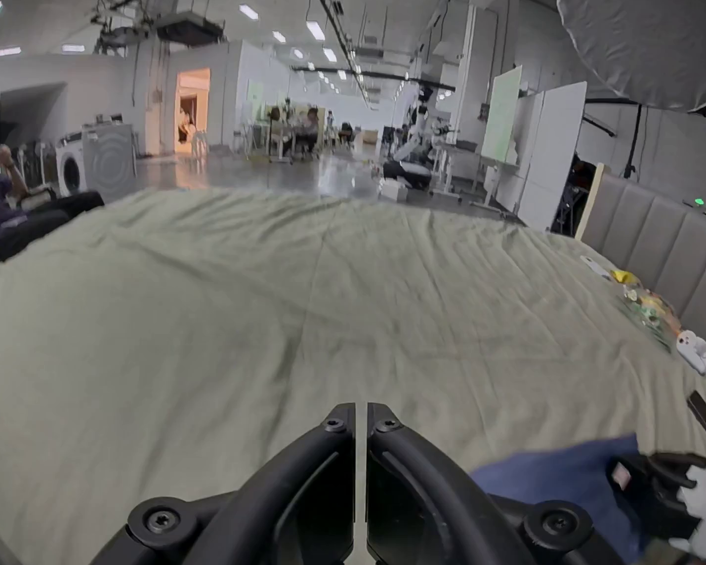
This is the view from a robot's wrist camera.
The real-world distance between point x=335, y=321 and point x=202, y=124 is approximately seven hundred forty-seven centimetres.
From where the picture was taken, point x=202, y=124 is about five hundred fifty-eight centimetres away.
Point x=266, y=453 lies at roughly twenty-one centimetres from the camera.
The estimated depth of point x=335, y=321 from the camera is thirty-eight centimetres.
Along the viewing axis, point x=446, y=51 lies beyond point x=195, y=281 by four hundred sixty-eight centimetres.
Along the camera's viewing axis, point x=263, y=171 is four hundred sixteen centimetres out.
